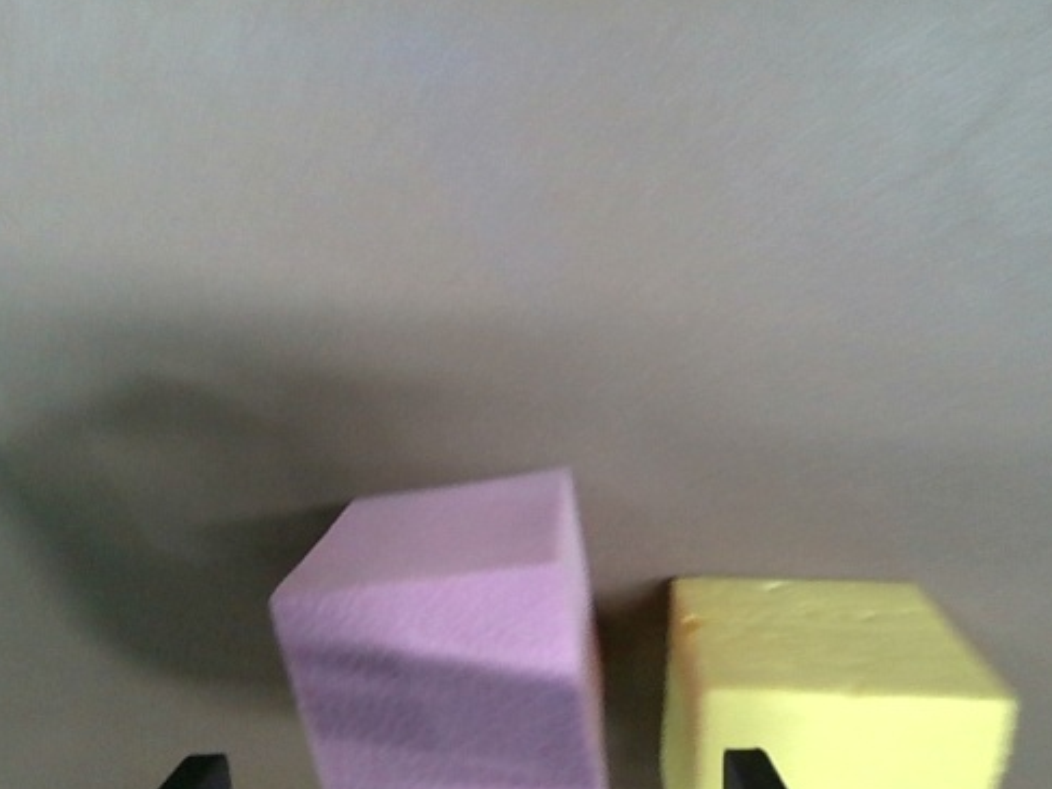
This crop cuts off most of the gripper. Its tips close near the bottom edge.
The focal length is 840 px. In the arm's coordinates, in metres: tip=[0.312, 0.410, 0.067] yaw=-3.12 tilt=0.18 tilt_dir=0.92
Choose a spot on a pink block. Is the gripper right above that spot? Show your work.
Pink block: at (448, 660)
Spot straight below the gripper: (479, 761)
Gap right in the image ≈ -0.005 m
Gap up in the image ≈ 0.022 m
Image right, in the arm's axes = (cos(yaw), sin(yaw)) = (cos(-3.12), sin(-3.12)) = (-1.000, -0.022)
Image up, in the arm's axes = (-sin(yaw), cos(yaw)) = (0.022, -1.000)
Move = gap right × image right + gap up × image up = -0.005 × (-1.000, -0.022) + 0.022 × (0.022, -1.000) = (0.005, -0.022) m
Target = tip + move = (0.312, 0.410) + (0.005, -0.022) = (0.317, 0.388) m
Length of the move = √(0.005² + (-0.022)²) = 0.023 m
Lined up (within 0.02 m)? 0.023 ≥ 0.02, so no
